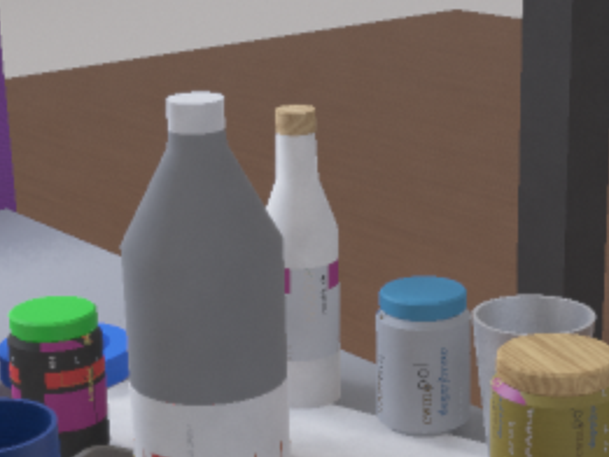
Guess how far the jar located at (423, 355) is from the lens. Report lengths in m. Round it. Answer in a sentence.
From the viewpoint of this photo, the jar located at (423, 355) is 1.12m away.

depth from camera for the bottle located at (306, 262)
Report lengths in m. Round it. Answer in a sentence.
The photo places the bottle located at (306, 262) at a depth of 1.17m.

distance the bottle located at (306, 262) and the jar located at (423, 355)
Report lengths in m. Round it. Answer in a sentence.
A straight line from the bottle located at (306, 262) to the jar located at (423, 355) would be 0.12m long.

